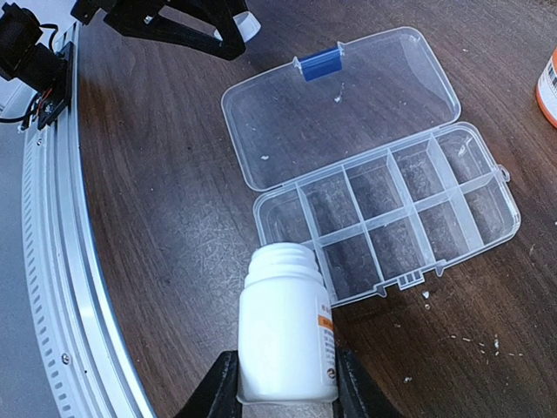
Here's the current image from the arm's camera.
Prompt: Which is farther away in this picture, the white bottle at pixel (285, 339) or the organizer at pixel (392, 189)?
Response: the organizer

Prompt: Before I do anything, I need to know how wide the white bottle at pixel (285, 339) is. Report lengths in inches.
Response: approx. 1.2 in

